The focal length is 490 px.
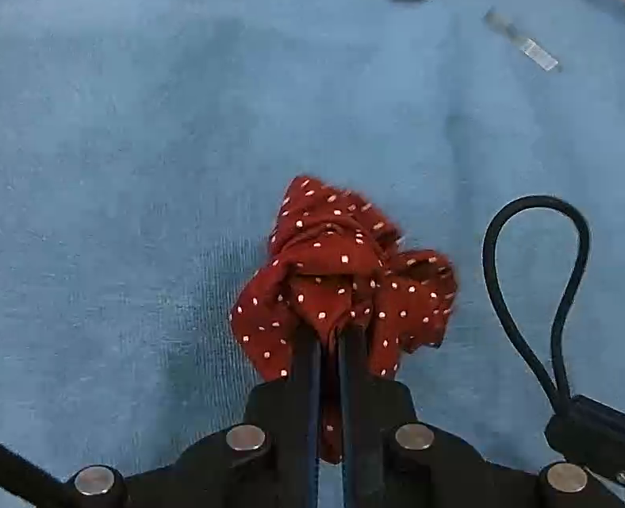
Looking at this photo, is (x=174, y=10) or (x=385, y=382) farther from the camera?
(x=174, y=10)

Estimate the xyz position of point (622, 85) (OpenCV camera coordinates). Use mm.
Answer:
(316, -166, 402)

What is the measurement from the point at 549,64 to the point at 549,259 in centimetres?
19.8

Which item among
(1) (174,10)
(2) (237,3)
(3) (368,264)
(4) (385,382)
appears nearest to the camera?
(4) (385,382)

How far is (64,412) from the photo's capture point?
134mm

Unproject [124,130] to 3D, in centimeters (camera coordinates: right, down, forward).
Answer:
(-7.4, -4.7, 17.8)

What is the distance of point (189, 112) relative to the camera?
0.19m

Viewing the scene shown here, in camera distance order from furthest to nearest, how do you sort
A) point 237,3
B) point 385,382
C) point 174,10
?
point 237,3, point 174,10, point 385,382

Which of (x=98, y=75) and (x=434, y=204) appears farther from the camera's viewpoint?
(x=434, y=204)

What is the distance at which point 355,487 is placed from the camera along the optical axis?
74 mm

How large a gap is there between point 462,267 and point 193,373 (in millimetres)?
132

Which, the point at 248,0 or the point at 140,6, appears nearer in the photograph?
the point at 140,6

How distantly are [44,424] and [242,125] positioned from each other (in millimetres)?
142

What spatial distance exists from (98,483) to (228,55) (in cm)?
19.4

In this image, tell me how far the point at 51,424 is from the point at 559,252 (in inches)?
10.31

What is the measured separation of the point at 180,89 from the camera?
194 mm

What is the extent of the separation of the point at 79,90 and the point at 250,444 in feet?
0.53

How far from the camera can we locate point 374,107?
0.784 ft

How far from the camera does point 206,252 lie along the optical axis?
0.574ft

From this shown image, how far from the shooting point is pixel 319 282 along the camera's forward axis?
0.12 meters

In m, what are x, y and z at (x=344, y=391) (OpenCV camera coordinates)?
(0.006, 0.028, 0.098)

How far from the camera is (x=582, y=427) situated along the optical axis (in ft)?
0.51

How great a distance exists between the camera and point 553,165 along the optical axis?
0.938 ft
